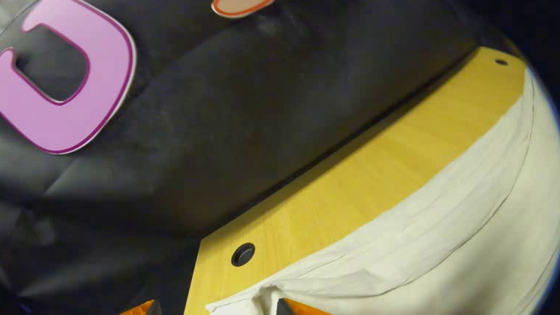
Q: Depth reading at point [97, 125]?
A. 461 mm
B. 259 mm
C. 818 mm
A: B
Q: Could you estimate how far point [310, 197] is from the camera?
A. 1744 mm
B. 3575 mm
C. 851 mm
D. 415 mm
A: D
Q: Say how far point [61, 289] is from point [310, 197].
A. 1378 mm
B. 307 mm
C. 650 mm
A: C
Q: Calculate the distance from point [97, 125] to point [200, 275].
A. 717 mm
B. 185 mm
C. 365 mm
A: C
Q: Report the depth value at point [418, 194].
A. 262 mm
B. 123 mm
C. 179 mm
A: A
Q: Which is closer to the camera if you compare point [200, 275] and point [259, 209]?
A. point [200, 275]
B. point [259, 209]
A: A
